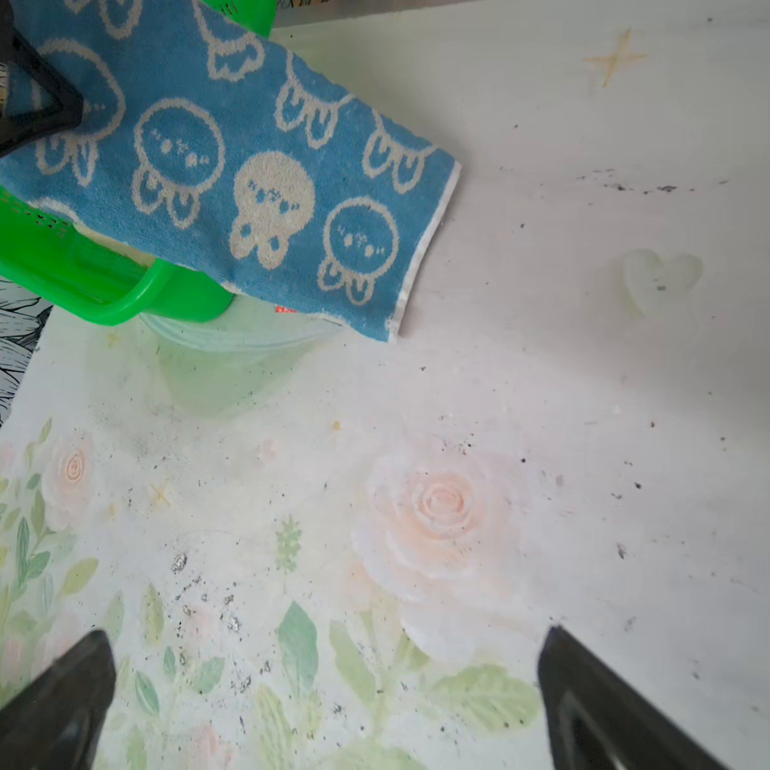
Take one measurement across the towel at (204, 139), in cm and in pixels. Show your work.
Real span ≈ 21.7 cm
Edges: (73, 83), (431, 237)
Span in pixels = √((431 - 73)² + (237 - 83)²) = 390 px
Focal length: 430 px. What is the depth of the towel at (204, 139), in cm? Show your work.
Depth = focal length · real span / span in pixels = 430 · 21.7 / 390 = 23.9 cm
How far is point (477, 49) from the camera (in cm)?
30.8
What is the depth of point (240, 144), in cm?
25.5
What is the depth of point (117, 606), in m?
0.371
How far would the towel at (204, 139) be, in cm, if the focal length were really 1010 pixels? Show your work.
Depth = focal length · real span / span in pixels = 1010 · 21.7 / 390 = 56.2 cm
